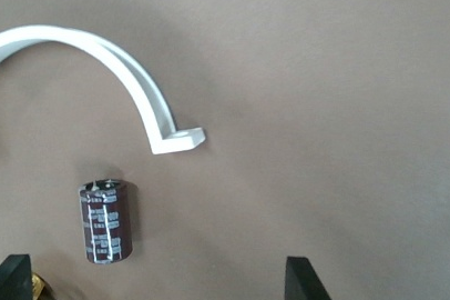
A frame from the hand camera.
**Question:** Sideways distance, fingertips to the dark cylindrical capacitor located at (104, 198)? A rough figure will do.
**Answer:** 39 millimeters left

**Question:** Is the dark cylindrical capacitor located at (104, 198) beyond where the jaws end up after a 70 millimeters advance along their pointing direction?
**Answer:** Yep

